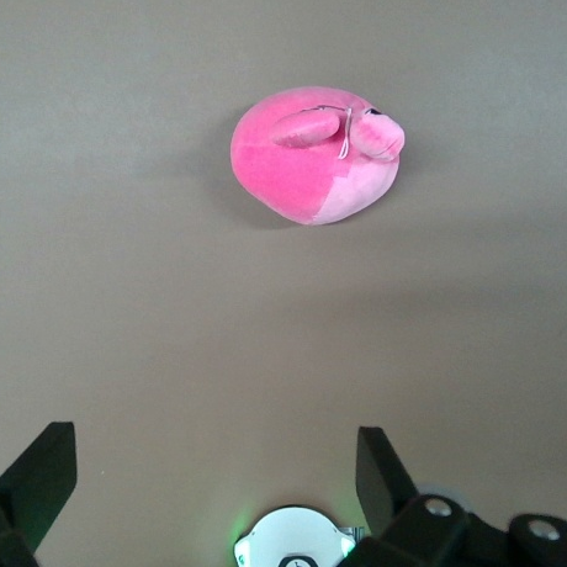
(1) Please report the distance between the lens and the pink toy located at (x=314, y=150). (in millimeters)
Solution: around 535 millimeters
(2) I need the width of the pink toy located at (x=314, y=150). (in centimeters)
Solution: around 18.3 centimeters
